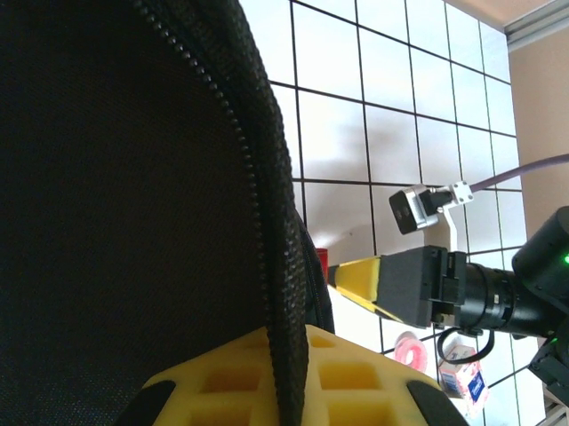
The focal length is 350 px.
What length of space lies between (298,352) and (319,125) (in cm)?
35.2

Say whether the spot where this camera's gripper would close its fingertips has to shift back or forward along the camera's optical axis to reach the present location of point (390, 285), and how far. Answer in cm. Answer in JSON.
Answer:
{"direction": "forward", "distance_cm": 17.4}

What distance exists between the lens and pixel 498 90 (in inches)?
24.48

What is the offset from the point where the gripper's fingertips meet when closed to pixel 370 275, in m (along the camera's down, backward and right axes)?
(0.012, -0.176, 0.066)

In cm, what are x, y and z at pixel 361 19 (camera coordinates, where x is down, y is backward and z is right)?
(-24.6, -44.0, 9.9)

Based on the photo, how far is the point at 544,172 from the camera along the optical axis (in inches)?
26.51

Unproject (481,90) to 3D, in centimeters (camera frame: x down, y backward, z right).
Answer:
(-21.0, -58.8, 33.5)

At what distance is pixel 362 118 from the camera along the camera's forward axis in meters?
0.426

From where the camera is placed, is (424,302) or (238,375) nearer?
(238,375)

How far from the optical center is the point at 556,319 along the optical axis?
0.961 ft

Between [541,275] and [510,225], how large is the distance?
384 millimetres

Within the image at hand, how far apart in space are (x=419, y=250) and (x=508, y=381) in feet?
1.468

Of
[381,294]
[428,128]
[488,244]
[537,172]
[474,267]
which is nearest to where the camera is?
[381,294]

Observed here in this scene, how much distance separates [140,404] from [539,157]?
2.720 ft

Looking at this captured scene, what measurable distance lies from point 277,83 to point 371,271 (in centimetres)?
21.3

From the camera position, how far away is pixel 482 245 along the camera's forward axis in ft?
1.793

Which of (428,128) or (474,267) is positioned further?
(428,128)

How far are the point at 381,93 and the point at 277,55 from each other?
15.7 cm

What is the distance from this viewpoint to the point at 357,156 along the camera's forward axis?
0.415m

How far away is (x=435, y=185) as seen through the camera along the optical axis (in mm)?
494

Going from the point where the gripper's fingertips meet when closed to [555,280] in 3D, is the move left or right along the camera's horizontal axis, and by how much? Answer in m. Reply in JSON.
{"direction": "right", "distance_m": 0.205}

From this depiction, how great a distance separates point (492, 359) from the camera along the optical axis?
53.3 cm

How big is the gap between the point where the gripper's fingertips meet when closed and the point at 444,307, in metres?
0.228

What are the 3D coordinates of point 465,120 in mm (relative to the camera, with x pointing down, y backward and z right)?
(-150, -553, 289)

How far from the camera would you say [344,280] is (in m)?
0.285

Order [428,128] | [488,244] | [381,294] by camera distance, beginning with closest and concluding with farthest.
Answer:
[381,294] < [428,128] < [488,244]

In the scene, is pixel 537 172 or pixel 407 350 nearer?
pixel 407 350
